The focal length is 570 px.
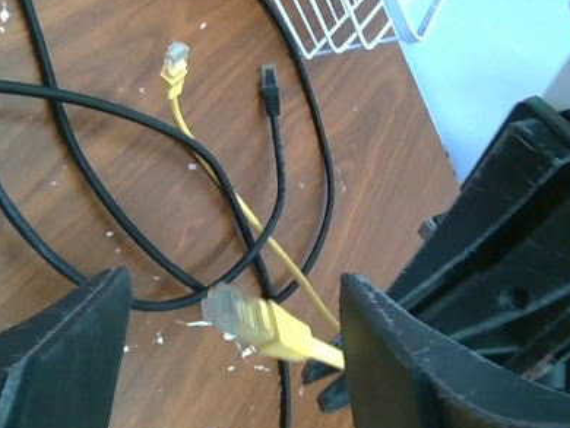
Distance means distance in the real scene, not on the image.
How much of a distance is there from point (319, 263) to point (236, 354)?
12.2 cm

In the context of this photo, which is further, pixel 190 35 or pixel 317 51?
pixel 317 51

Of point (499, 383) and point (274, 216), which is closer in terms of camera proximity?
point (499, 383)

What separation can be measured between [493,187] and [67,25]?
0.844 ft

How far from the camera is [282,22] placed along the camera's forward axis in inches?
18.88

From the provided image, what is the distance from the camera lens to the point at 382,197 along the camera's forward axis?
23.09 inches

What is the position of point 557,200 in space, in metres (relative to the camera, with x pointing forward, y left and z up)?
(0.194, -0.091, 0.005)

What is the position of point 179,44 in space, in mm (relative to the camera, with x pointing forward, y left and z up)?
(389, 74, 118)

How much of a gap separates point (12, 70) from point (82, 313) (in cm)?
23.9

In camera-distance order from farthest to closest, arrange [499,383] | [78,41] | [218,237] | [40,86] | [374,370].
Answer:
[218,237] → [78,41] → [40,86] → [374,370] → [499,383]

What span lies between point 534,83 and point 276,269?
44.5cm

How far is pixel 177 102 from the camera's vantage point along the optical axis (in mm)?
386

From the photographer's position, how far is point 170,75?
1.240 ft

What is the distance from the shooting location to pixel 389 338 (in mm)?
97

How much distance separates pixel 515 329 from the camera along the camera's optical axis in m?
0.217

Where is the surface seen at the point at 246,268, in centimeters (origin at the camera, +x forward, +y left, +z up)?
(38.5, 2.6, -3.6)

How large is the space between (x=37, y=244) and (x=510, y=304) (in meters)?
0.218

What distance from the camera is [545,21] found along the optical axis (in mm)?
646

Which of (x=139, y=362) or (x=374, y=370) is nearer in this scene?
(x=374, y=370)

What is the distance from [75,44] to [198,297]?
0.563ft

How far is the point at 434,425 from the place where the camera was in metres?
0.070

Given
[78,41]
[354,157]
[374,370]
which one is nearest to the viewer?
[374,370]

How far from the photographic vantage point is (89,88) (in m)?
0.333
